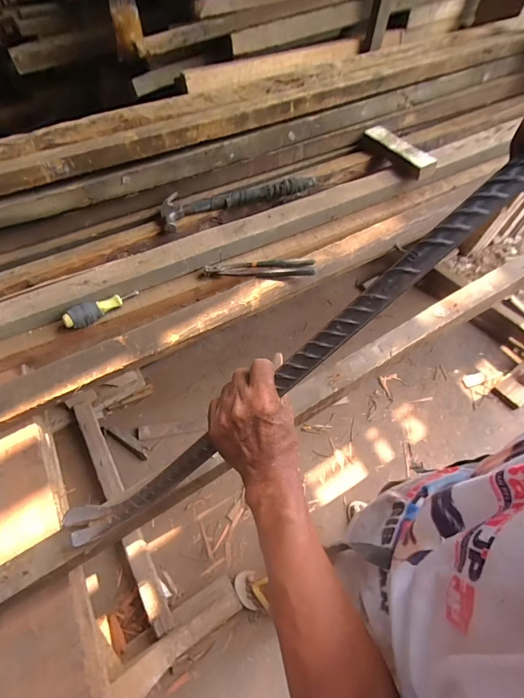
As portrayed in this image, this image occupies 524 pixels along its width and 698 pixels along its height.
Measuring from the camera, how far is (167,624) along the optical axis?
38.68 inches

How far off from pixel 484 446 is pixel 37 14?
82.51 inches

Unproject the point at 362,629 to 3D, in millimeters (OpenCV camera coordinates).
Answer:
(83, 232, 297)

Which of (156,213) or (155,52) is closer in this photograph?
(156,213)

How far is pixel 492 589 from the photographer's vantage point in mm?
189

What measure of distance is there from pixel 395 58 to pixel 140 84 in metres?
0.717

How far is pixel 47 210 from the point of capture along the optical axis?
0.671m

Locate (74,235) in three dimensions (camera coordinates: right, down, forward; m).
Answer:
(-0.389, -0.236, 0.718)

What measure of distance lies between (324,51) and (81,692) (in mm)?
1555

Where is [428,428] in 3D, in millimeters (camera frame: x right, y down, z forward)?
(610, 291, 1323)

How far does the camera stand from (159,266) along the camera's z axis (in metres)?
0.656

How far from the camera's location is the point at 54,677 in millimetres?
424

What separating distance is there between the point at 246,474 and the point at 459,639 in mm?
205

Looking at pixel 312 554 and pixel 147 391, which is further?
pixel 147 391

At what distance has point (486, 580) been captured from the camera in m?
0.196

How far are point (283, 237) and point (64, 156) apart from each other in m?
0.432

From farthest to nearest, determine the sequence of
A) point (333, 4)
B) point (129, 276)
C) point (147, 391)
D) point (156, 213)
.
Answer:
point (147, 391), point (333, 4), point (156, 213), point (129, 276)

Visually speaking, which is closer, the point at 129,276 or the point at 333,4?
the point at 129,276

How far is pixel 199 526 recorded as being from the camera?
114.4 centimetres

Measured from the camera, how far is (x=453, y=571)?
22.8 cm

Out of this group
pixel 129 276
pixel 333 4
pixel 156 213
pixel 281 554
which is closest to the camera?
pixel 281 554

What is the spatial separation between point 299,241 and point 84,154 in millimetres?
438

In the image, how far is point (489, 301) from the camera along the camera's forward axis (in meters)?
0.631
